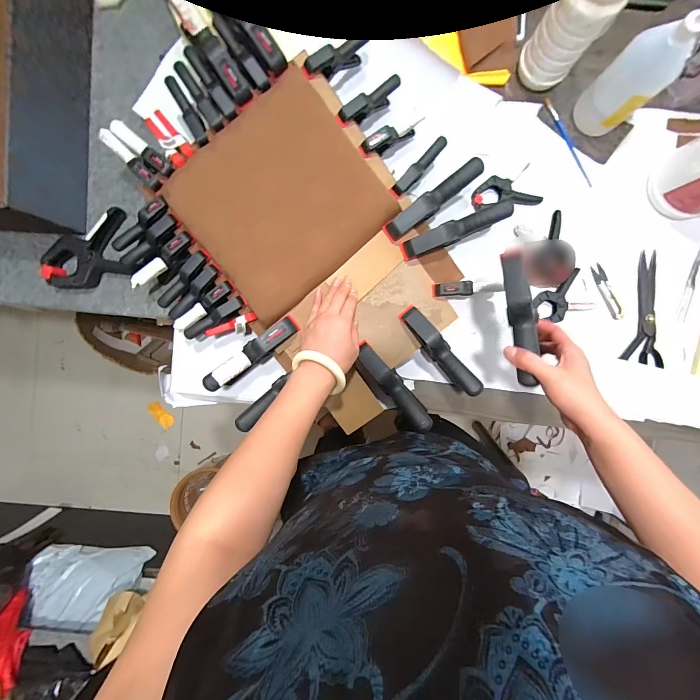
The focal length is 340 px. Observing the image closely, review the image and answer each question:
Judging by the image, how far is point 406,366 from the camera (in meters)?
0.615

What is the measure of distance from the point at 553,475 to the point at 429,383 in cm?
113.1

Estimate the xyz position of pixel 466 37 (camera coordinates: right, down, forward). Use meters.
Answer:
(0.195, -0.525, 0.571)

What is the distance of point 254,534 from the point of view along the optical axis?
0.325 metres

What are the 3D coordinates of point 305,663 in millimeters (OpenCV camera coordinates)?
(-21, 147, 160)

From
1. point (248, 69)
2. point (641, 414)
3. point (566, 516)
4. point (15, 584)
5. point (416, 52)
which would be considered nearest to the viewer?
point (566, 516)

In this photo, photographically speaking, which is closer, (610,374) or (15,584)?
(610,374)

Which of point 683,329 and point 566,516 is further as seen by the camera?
point 683,329

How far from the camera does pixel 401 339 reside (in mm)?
582

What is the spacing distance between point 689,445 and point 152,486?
1.994 metres

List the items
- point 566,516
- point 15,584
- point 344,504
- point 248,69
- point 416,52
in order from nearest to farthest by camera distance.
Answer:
point 566,516, point 344,504, point 248,69, point 416,52, point 15,584

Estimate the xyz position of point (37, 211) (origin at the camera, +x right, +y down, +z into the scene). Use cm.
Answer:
(-46.3, -20.5, 50.4)

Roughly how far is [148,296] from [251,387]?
24.2cm

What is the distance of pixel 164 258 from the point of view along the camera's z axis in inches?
21.37

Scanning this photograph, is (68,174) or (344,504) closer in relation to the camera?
(344,504)

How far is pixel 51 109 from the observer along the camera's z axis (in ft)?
1.719

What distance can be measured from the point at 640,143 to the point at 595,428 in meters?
0.547

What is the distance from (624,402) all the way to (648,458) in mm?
325

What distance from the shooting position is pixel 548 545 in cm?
19.6

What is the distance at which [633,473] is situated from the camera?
13.77 inches

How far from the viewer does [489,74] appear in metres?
0.581

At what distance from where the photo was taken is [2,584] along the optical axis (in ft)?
2.834

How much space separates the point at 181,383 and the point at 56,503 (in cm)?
135.4
